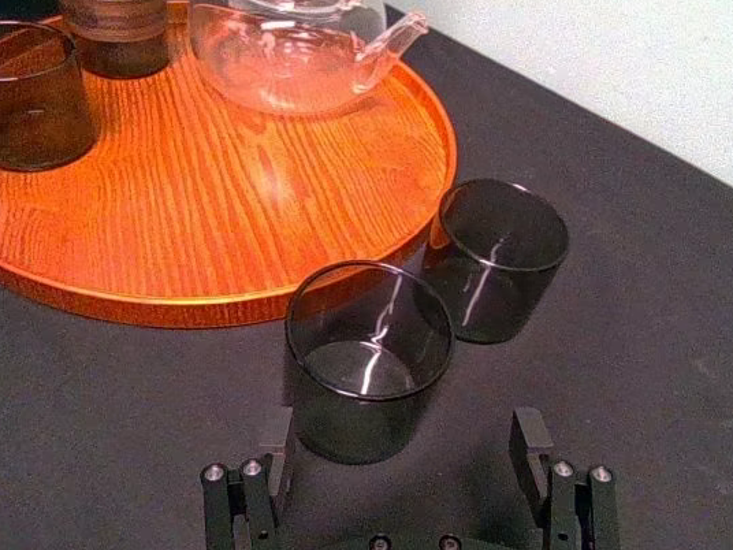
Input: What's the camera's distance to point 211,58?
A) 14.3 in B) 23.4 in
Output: A)
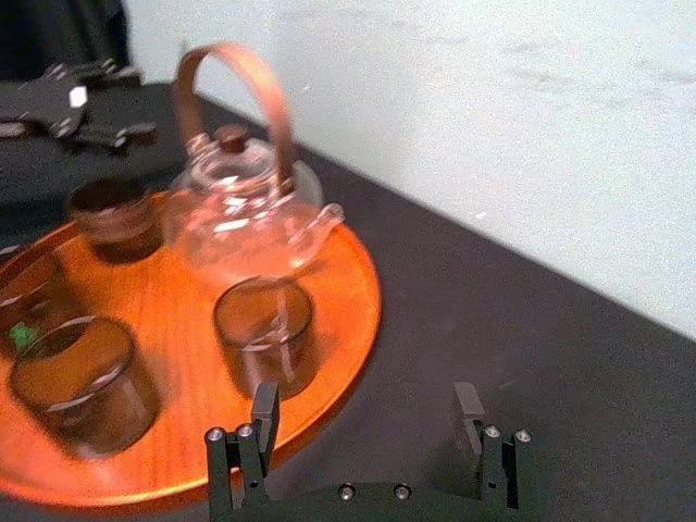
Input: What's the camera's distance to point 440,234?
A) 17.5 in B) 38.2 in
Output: A)
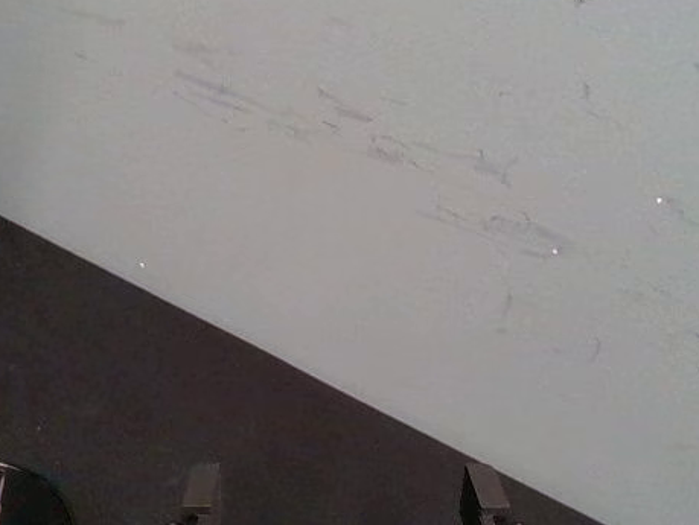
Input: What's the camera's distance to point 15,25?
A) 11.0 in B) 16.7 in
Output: B)
